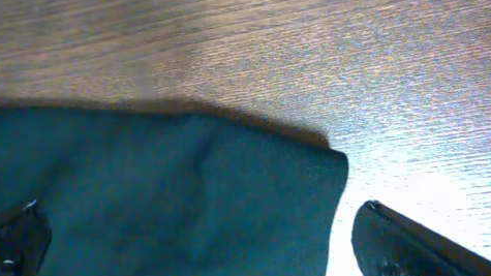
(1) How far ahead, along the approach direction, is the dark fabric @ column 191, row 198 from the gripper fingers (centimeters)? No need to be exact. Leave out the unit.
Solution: 8
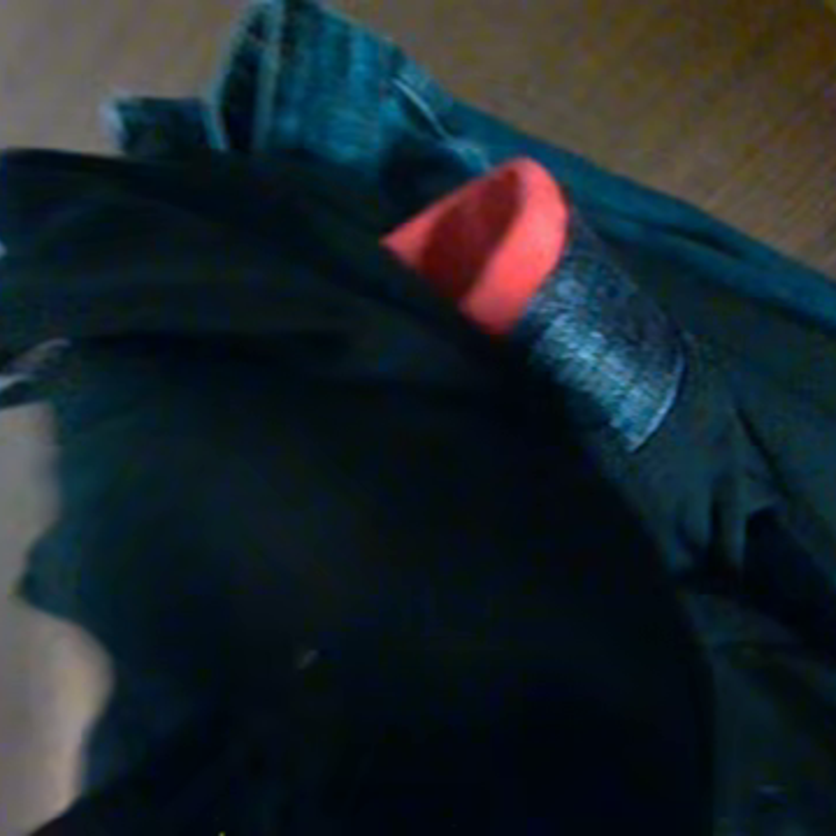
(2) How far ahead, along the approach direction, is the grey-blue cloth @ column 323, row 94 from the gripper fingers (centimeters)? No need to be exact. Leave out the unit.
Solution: 20
